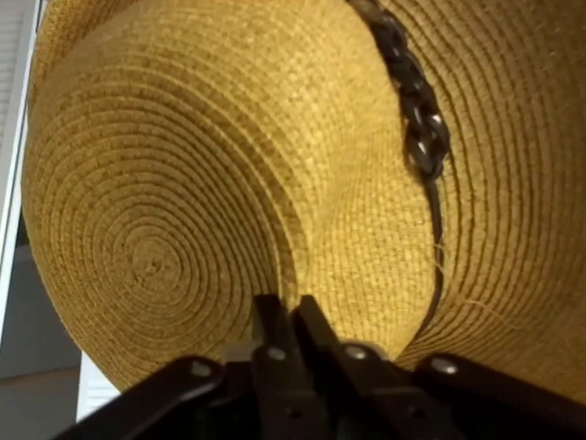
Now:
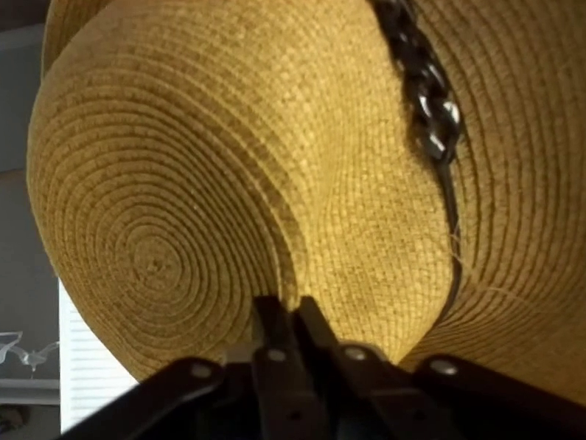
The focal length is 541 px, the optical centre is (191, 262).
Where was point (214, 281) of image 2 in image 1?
moved
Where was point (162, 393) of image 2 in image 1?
on the gripper
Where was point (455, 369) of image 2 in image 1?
on the gripper
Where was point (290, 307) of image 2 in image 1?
moved
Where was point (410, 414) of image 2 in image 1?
on the gripper
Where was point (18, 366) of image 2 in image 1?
out of view
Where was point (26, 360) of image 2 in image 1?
out of view
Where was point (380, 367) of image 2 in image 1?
on the gripper
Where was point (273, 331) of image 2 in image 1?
on the gripper
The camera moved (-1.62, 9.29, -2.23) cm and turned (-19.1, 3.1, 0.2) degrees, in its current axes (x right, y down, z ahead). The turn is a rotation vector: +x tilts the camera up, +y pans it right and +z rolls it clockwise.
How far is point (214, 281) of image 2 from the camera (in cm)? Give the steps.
Same point in image 1: it moved, so can't triangulate
Depth ≈ 17.0 cm
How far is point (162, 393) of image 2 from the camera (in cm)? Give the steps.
Same point in image 1: it moves with the camera, so can't triangulate
Depth ≈ 11.1 cm
